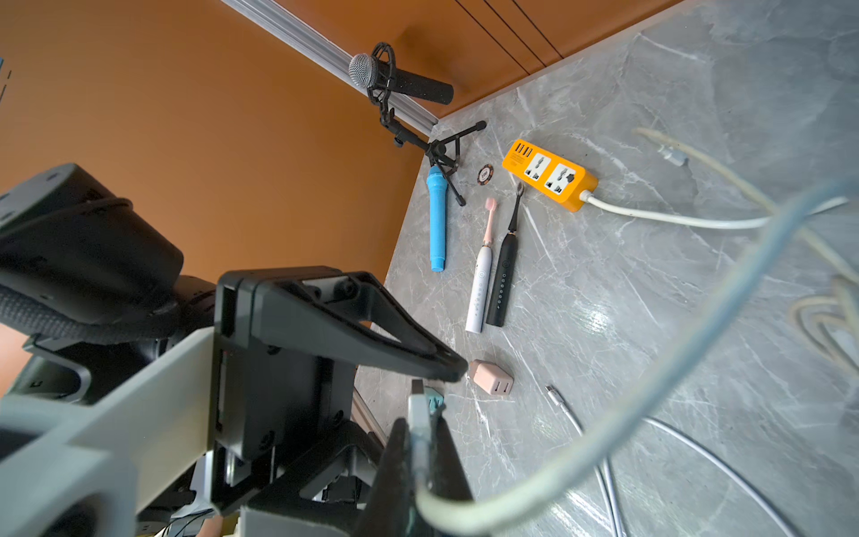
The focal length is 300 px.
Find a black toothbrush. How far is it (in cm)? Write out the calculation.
Location: (499, 295)
Endpoints: (493, 325), (521, 182)
Size in pixels = √((521 - 493)² + (325 - 182)²) = 146 px
Physical size ≈ 21.5 cm
Depth = focal length × physical size / size in pixels = 300 × 21.5 / 146 = 44.2 cm
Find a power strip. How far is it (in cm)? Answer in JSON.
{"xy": [556, 176], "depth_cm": 41.3}
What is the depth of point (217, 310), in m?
0.127
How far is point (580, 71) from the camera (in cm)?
46.7
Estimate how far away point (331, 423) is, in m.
0.165
